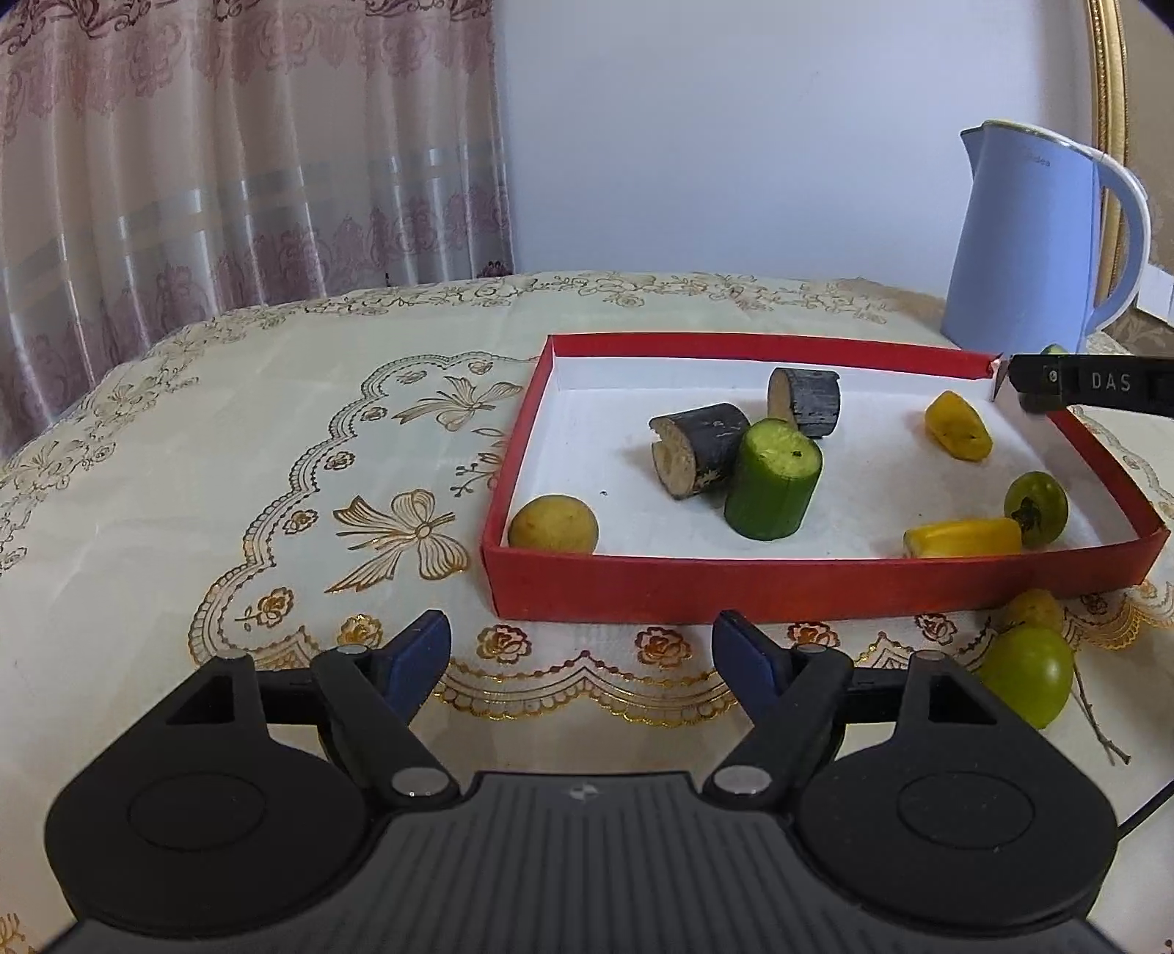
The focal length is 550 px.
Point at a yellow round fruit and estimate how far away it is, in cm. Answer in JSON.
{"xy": [555, 524], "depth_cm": 18.8}
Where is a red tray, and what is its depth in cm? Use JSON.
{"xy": [771, 583], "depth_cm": 16.6}
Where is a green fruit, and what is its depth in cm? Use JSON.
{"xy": [1028, 683], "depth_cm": 12.1}
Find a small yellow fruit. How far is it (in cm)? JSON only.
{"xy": [1030, 609], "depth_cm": 14.7}
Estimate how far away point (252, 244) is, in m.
0.753
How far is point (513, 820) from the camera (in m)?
0.055
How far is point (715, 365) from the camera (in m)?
0.318
